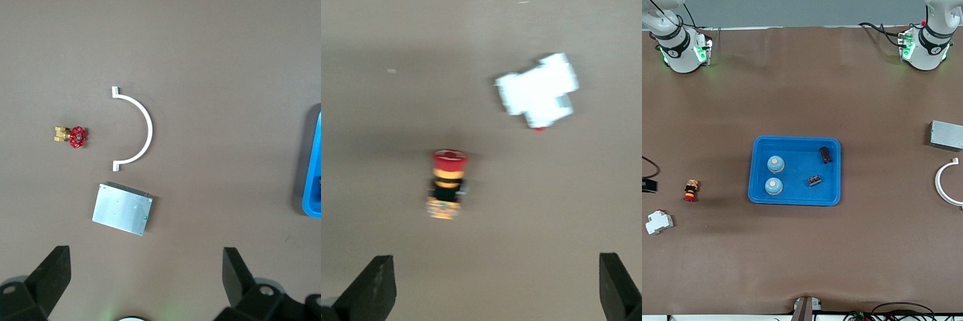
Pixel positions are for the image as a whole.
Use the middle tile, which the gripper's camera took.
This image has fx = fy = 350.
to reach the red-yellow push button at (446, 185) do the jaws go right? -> No
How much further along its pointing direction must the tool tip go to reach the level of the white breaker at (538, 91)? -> 224 mm from the fingertips.
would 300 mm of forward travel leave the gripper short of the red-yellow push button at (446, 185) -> No
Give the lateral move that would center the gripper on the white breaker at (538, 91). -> About 34 mm right.
